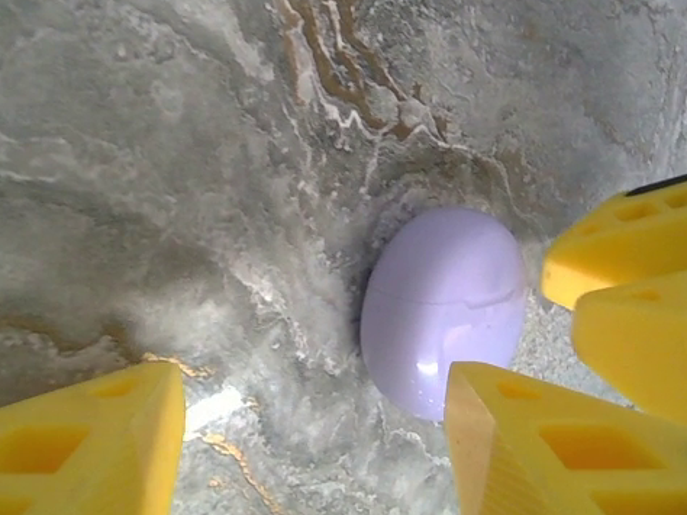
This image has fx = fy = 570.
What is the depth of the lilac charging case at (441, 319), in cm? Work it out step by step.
True span ~ 4.6 cm
Opposite edges: (420, 416), (466, 209)
Apparent span = sqrt((466 - 420)**2 + (416 - 209)**2) = 212 px
Depth = focal length * true span / apparent span = 570 * 4.6 / 212 = 12.4 cm
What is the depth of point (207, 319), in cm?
10.3
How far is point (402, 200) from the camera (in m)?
0.14
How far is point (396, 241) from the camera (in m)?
0.13
